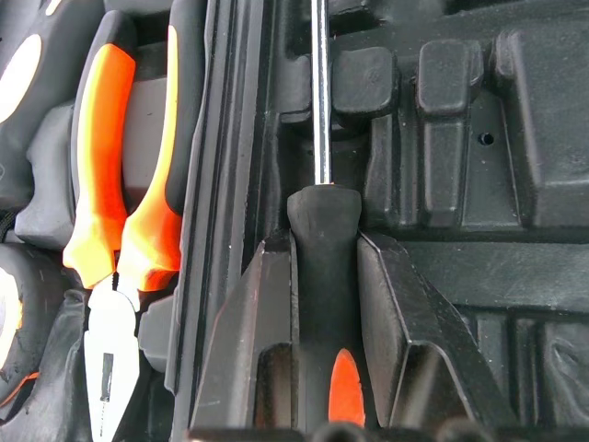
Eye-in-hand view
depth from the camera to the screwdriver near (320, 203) ~92mm.
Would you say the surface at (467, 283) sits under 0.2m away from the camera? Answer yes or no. Yes.
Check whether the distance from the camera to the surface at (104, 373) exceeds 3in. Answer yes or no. Yes.
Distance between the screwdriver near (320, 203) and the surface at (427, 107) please ~36mm.
